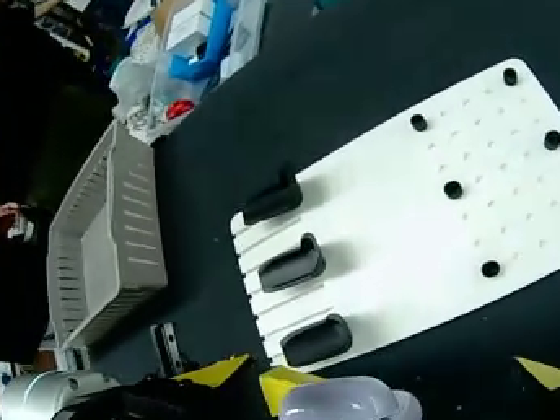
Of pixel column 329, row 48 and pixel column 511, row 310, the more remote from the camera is pixel column 329, row 48.
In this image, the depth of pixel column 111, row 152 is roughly 0.414 metres.
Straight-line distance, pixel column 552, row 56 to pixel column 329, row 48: 0.215 metres.
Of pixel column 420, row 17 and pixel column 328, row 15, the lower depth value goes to pixel column 420, row 17.
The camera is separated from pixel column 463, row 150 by 0.216 metres.
